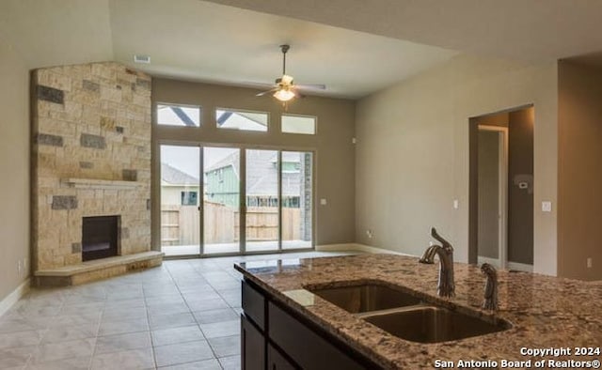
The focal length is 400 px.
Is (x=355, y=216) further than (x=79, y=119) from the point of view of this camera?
Yes

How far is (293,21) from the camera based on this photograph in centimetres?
484

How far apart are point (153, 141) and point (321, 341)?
22.6ft

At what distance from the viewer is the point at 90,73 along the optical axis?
6348 mm

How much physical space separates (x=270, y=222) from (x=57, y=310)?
4553mm

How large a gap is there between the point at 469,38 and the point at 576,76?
1.82 meters

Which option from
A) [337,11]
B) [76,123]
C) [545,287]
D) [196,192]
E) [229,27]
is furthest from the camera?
[196,192]

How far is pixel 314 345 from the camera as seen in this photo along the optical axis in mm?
1395

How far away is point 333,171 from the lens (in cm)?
895

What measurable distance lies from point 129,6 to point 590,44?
16.6ft

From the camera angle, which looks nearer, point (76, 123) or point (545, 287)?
point (545, 287)

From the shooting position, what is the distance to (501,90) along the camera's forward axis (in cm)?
550

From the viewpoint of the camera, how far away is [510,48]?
437 cm

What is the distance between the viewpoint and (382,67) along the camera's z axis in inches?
264

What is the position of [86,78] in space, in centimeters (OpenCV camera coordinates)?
(-341, -169, 627)

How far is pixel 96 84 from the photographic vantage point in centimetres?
645

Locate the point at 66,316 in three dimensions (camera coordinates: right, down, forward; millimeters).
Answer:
(-2497, 1396, 4207)

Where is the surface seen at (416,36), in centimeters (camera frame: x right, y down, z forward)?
(117, -152, 403)

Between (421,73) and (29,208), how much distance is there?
258 inches

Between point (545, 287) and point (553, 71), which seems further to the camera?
point (553, 71)

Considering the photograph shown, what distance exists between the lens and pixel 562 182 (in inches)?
188

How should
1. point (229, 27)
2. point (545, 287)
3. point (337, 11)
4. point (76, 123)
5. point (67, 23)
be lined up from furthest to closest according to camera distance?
point (76, 123) > point (229, 27) > point (67, 23) > point (337, 11) > point (545, 287)

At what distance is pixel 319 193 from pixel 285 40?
400 centimetres
